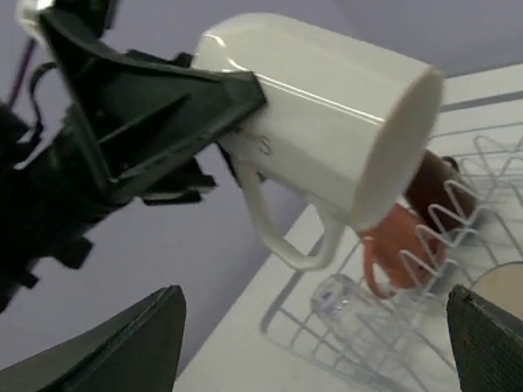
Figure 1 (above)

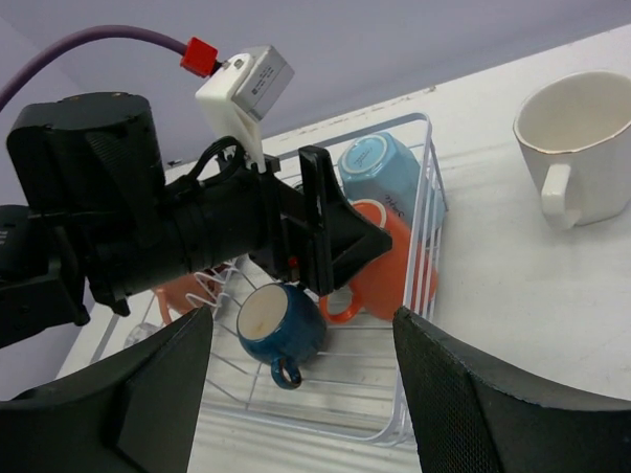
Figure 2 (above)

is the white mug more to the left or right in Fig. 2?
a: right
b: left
a: right
